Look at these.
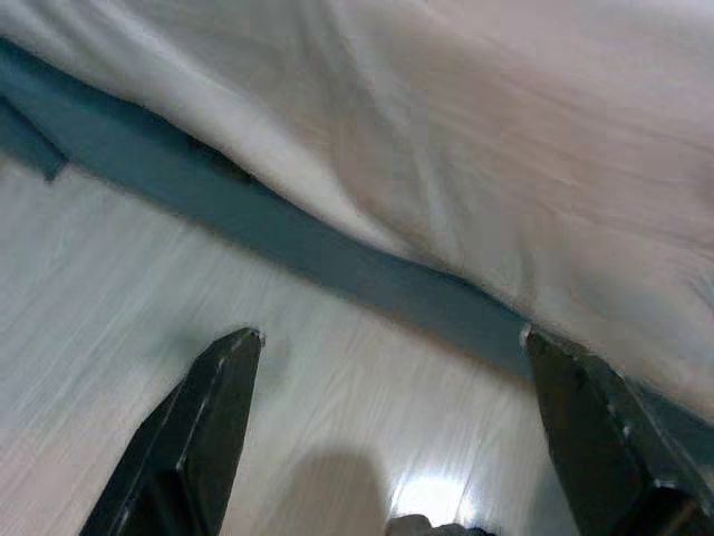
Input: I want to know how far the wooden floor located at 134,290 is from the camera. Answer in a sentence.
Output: The depth at the wooden floor located at 134,290 is 24.6 inches.
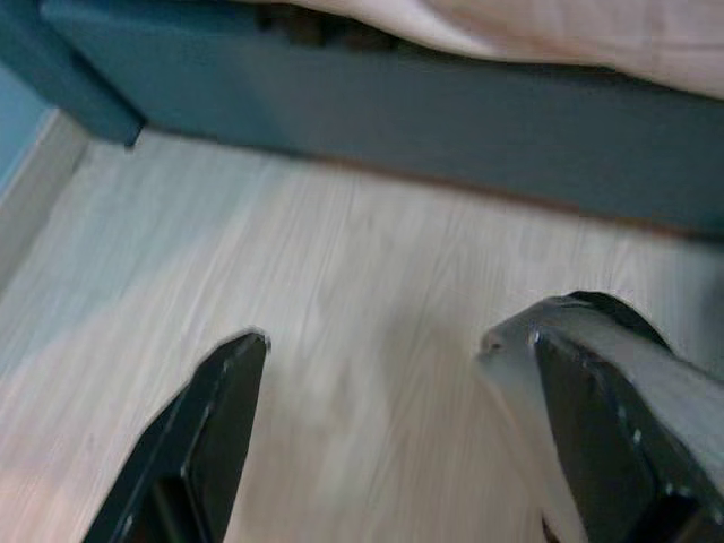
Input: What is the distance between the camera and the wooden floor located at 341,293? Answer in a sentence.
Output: Relative to the camera, the wooden floor located at 341,293 sits at a depth of 23.3 inches.
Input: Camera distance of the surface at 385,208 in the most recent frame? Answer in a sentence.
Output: The estimated depth of the surface at 385,208 in the most recent frame from the camera is 24.8 inches.
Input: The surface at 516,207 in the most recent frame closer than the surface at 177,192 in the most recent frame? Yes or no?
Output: yes
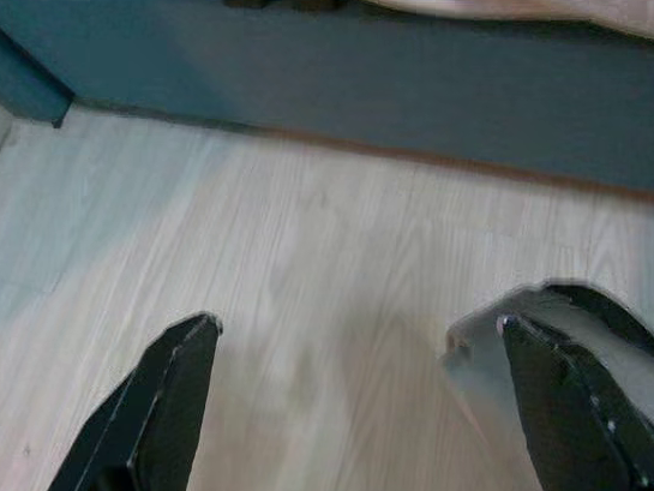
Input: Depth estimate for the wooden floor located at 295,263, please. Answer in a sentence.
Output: Relative to the camera, the wooden floor located at 295,263 sits at a depth of 22.6 inches.
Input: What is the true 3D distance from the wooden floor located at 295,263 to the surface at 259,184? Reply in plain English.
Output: Straight-line distance, the wooden floor located at 295,263 to the surface at 259,184: 4.8 inches.
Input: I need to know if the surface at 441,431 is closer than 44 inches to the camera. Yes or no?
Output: yes
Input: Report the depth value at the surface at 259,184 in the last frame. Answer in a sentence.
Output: The estimated depth of the surface at 259,184 in the last frame from the camera is 24.6 inches.
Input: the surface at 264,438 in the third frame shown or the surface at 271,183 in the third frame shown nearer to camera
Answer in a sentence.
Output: Comparing the surface at 264,438 in the third frame shown and the surface at 271,183 in the third frame shown, the smaller distance from the camera belongs to the surface at 264,438 in the third frame shown.
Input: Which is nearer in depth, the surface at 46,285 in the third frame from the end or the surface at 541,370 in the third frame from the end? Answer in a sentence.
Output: Comparing the surface at 46,285 in the third frame from the end and the surface at 541,370 in the third frame from the end, the smaller distance from the camera belongs to the surface at 541,370 in the third frame from the end.
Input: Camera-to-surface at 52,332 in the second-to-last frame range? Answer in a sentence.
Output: Seen from the camera, the surface at 52,332 in the second-to-last frame lies at a depth of 24.3 inches.
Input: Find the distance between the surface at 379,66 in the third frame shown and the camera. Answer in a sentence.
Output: From where the picture was taken, the surface at 379,66 in the third frame shown is about 17.2 inches away.
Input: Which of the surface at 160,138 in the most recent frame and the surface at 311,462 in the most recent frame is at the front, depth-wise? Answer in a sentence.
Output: The surface at 160,138 in the most recent frame and the surface at 311,462 in the most recent frame differ in depth, and the closer of them is the surface at 311,462 in the most recent frame.
